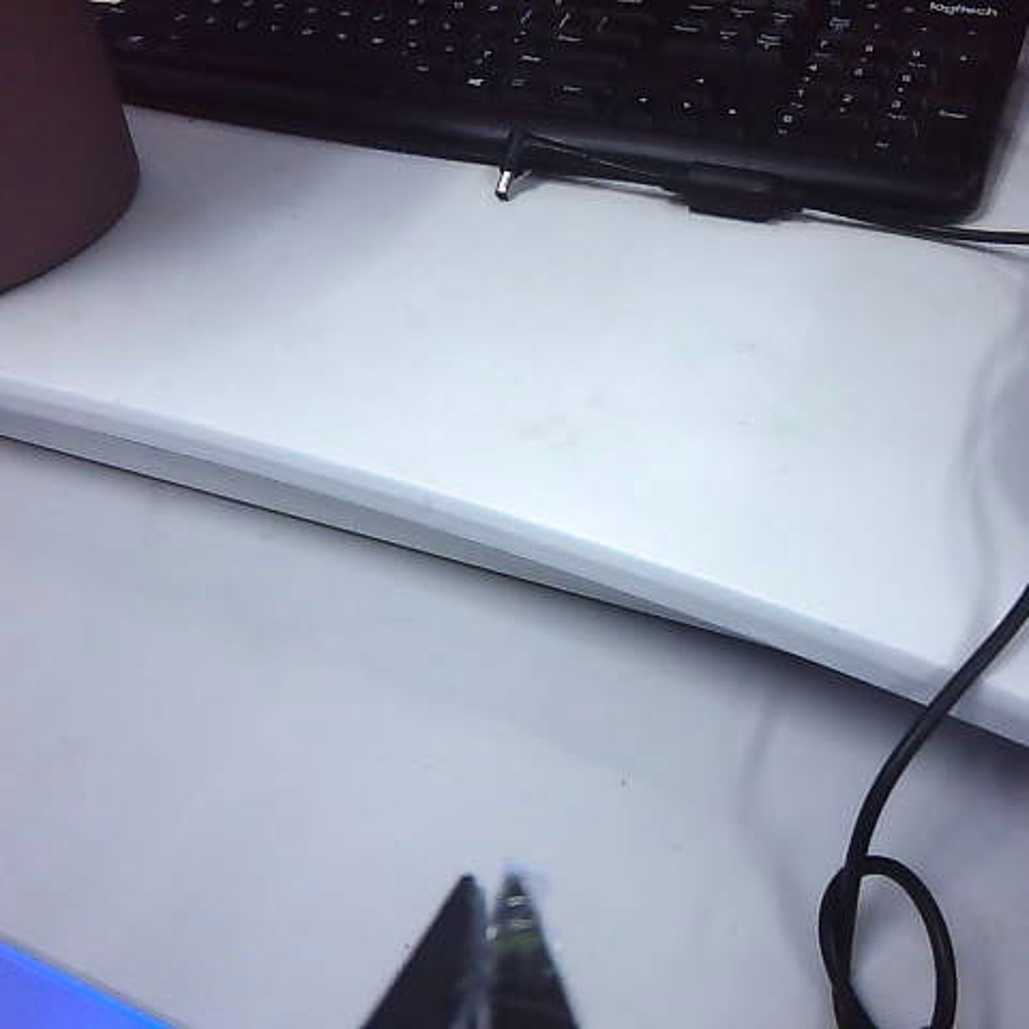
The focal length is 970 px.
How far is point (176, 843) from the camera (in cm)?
27.0
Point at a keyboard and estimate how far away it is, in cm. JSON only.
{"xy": [862, 106], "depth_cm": 38.8}
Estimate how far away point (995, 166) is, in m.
0.390
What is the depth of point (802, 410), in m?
0.299
